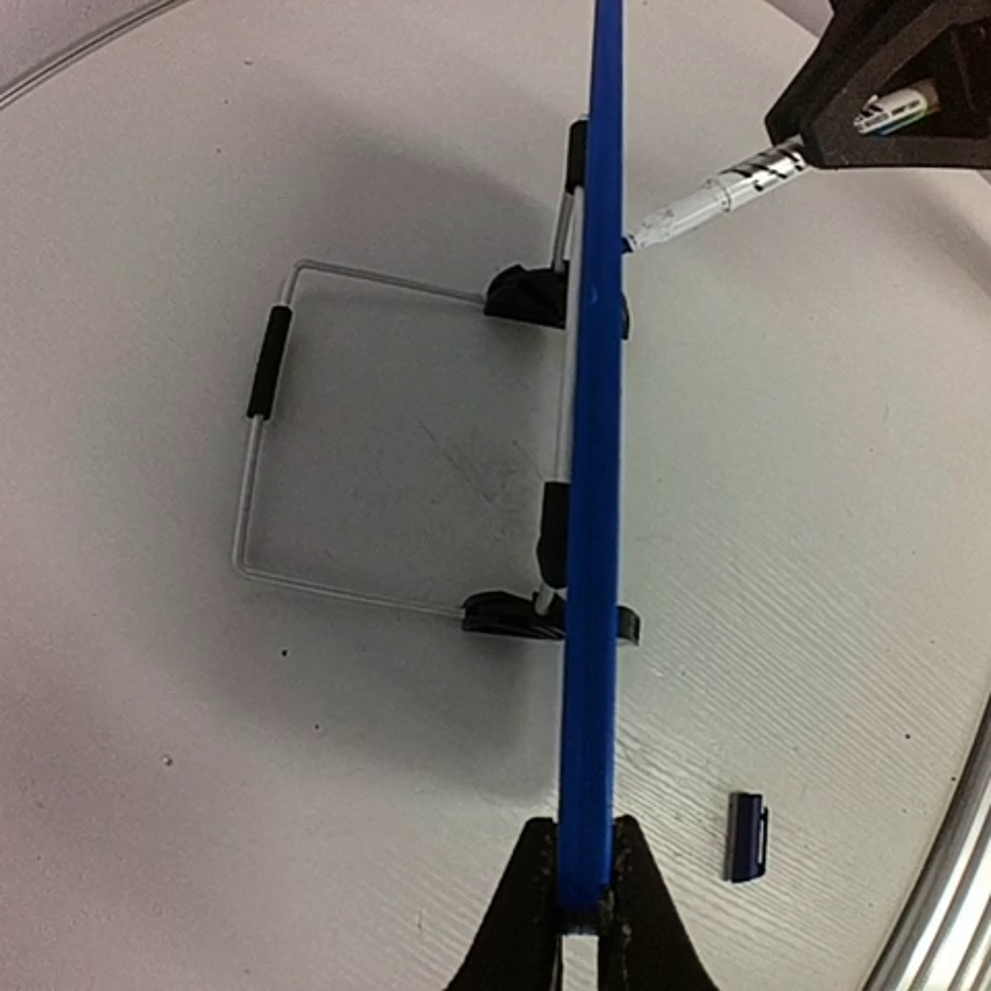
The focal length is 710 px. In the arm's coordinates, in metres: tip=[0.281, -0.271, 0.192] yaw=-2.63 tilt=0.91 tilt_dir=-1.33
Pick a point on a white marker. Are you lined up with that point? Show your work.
White marker: at (778, 164)
Going straight down, the gripper lands at: (439, 796)
Offset right in the image ≈ 0.053 m
Offset up in the image ≈ 0.155 m
Image right, in the arm's axes = (cos(yaw), sin(yaw)) = (cos(-2.63), sin(-2.63)) = (-0.872, -0.490)
Image up, in the arm's axes = (-sin(yaw), cos(yaw)) = (0.490, -0.872)
Move = offset right × image right + offset up × image up = 0.053 × (-0.872, -0.490) + 0.155 × (0.490, -0.872) = (0.030, -0.161) m
New position = tip + move = (0.281, -0.271) + (0.030, -0.161) = (0.311, -0.432) m
Distance to move = √(0.030² + (-0.161)²) = 0.164 m
Lined up (within 0.02 m)? 0.164 ≥ 0.02, so no
